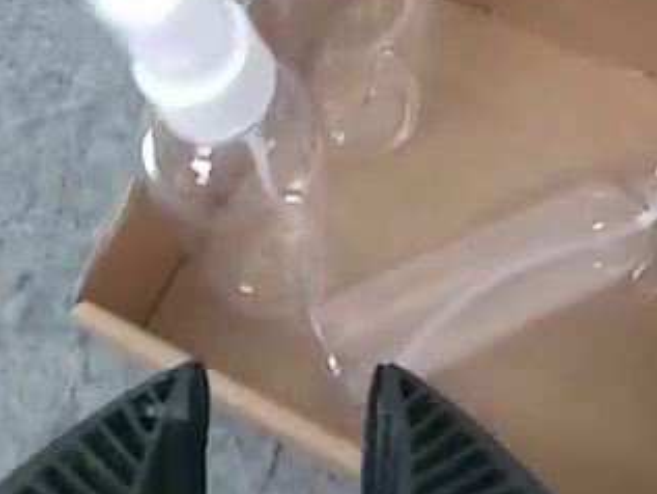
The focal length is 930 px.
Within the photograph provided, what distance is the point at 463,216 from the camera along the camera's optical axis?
0.283 meters

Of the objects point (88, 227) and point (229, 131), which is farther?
point (88, 227)

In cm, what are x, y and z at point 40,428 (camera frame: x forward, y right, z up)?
(27.3, -8.5, -5.4)

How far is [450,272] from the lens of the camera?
277mm

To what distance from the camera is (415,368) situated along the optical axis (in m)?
0.269

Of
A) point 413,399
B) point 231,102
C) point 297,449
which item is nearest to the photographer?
point 413,399

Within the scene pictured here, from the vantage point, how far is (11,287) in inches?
11.35

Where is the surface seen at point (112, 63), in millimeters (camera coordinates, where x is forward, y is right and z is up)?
(314, -73, 62)

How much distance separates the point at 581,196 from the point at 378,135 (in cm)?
6.3

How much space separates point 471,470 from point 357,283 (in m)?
0.168

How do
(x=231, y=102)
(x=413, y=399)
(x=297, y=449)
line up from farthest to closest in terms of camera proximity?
1. (x=297, y=449)
2. (x=231, y=102)
3. (x=413, y=399)

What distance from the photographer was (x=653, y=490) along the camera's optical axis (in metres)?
0.256

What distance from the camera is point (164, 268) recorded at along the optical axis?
277 mm

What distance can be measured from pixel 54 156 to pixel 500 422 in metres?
0.163

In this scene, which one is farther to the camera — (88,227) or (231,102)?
(88,227)

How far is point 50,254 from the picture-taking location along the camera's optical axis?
0.291 meters

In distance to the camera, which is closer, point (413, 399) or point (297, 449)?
point (413, 399)

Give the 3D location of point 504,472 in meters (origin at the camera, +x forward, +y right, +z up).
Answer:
(0.111, 0.020, -0.026)

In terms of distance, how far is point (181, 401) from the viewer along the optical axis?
0.399 ft

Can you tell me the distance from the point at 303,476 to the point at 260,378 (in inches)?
1.20

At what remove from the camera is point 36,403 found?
0.904 feet

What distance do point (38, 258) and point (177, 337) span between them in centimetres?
5.3

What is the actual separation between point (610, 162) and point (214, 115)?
0.155m
